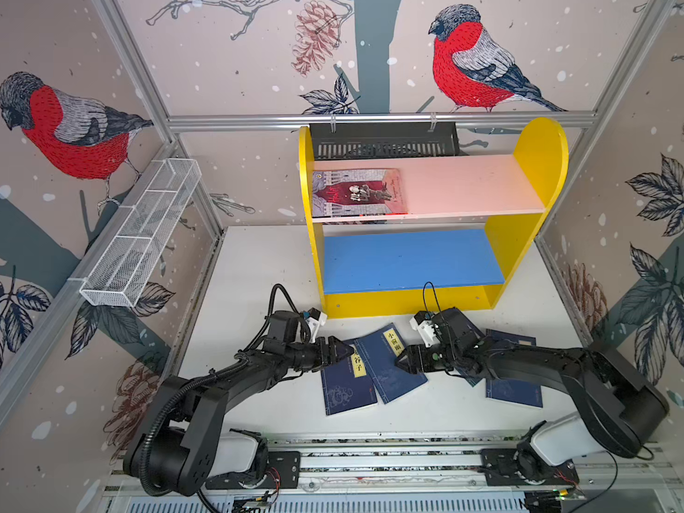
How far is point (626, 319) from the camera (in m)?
0.85
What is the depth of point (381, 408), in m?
0.83
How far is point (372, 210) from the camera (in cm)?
69.1
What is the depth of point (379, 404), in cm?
83.4
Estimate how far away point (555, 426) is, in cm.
59.6
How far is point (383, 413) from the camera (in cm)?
82.7
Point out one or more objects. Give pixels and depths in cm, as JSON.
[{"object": "red illustrated book", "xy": [337, 193], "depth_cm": 72.1}, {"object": "yellow shelf with coloured boards", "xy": [469, 221], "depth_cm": 125.6}, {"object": "aluminium base rail", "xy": [244, 470], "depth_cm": 62.6}, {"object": "white wire mesh basket", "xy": [157, 204], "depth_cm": 85.7}]
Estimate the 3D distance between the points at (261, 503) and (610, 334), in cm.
96.3
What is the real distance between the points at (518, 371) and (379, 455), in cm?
39.7
